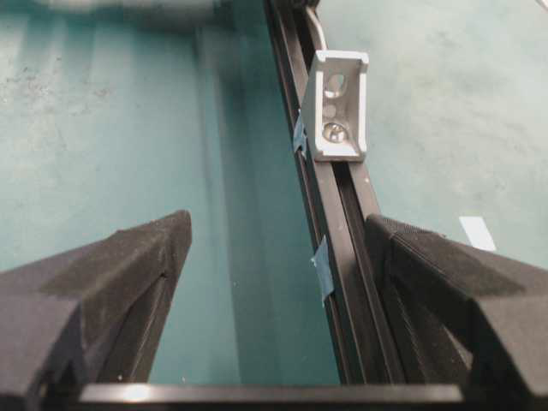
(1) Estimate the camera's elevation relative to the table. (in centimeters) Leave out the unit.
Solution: 16.8
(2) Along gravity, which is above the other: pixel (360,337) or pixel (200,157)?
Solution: pixel (360,337)
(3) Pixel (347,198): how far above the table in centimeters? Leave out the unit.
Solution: 3.1
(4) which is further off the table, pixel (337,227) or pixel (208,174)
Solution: pixel (337,227)
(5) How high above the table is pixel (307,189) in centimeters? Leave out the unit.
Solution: 2.4
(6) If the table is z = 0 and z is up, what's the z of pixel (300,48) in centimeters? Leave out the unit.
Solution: 3.1
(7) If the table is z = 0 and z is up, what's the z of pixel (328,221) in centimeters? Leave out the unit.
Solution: 3.6
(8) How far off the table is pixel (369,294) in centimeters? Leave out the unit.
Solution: 3.4
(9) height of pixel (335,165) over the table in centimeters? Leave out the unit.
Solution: 3.3
